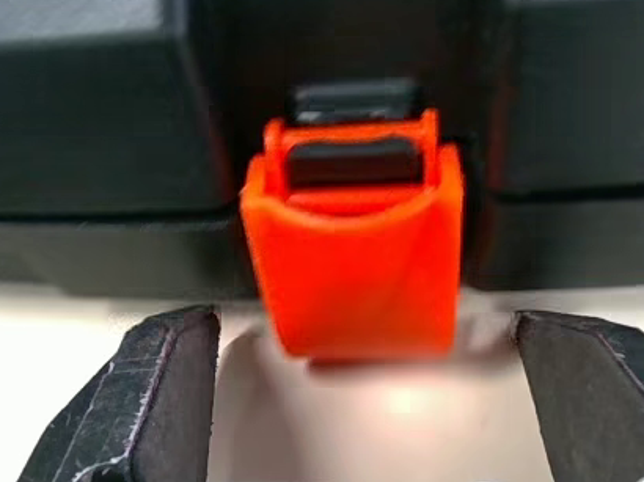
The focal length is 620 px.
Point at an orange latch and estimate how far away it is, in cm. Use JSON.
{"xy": [354, 259], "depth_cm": 8.1}
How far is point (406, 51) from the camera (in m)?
0.073
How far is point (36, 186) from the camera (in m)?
0.081
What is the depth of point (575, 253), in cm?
9.1
